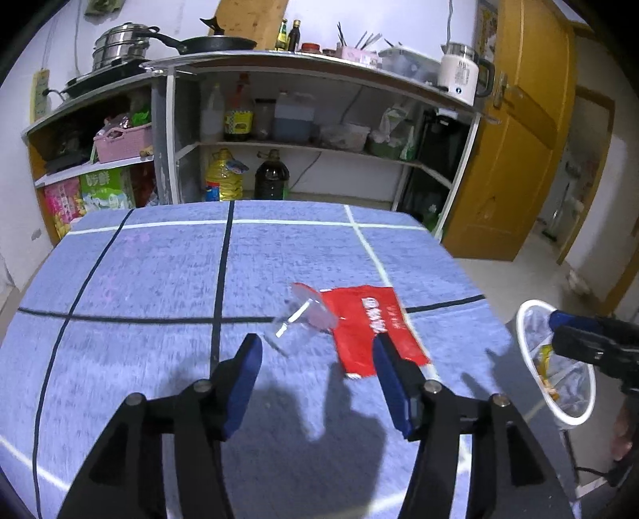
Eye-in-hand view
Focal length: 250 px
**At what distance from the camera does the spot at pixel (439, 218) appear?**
~94.3cm

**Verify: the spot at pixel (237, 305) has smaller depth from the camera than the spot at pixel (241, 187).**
Yes

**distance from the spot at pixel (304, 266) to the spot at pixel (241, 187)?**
~91.9cm

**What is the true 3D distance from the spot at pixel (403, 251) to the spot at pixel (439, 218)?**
~79.0cm

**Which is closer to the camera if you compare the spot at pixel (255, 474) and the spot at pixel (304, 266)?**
The spot at pixel (255, 474)

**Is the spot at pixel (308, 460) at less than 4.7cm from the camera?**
No

